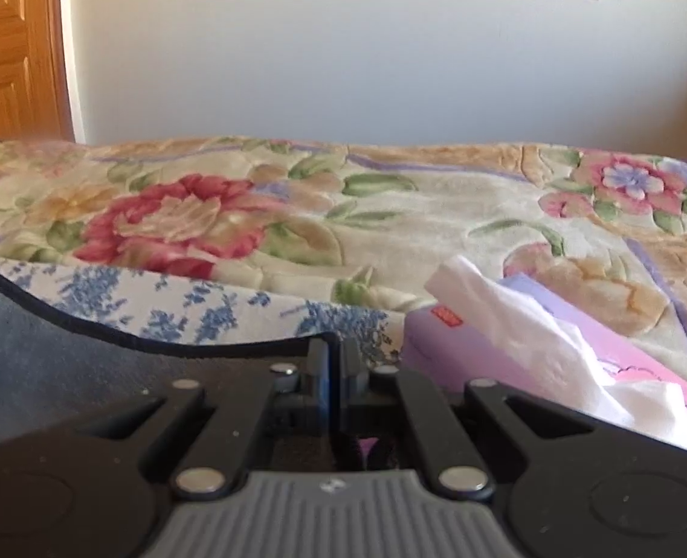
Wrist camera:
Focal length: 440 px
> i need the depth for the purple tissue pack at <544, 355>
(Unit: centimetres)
15.8 centimeters.
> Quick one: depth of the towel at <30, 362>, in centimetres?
17.9 centimeters.
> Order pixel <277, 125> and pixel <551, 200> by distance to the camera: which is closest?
Pixel <551, 200>.
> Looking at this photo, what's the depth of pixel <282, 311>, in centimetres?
32.2 centimeters.
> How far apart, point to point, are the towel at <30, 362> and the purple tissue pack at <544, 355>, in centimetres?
23.1 centimeters.
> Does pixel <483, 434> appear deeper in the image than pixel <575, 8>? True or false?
False.
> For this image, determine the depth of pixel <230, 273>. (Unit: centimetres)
38.7 centimeters.
